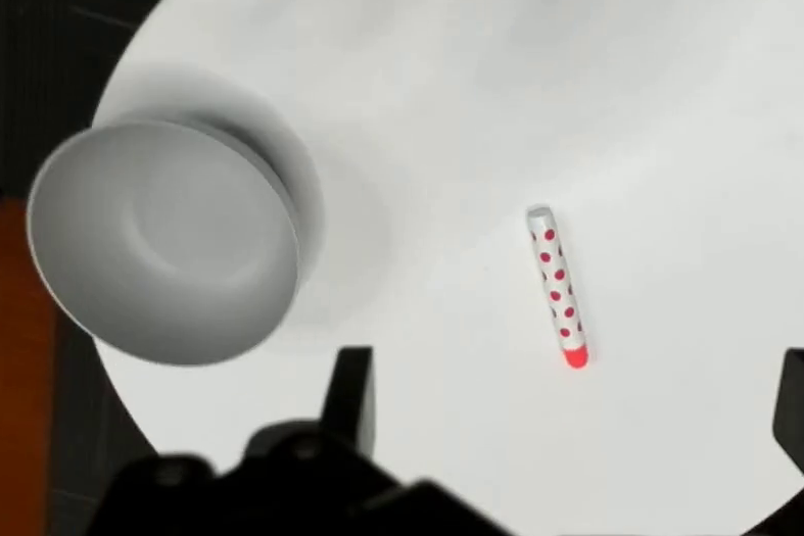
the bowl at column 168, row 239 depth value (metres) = 0.538
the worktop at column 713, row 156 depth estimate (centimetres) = 49.3
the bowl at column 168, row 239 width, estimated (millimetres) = 172
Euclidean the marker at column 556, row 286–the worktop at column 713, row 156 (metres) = 0.135
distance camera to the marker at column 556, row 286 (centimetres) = 53.3
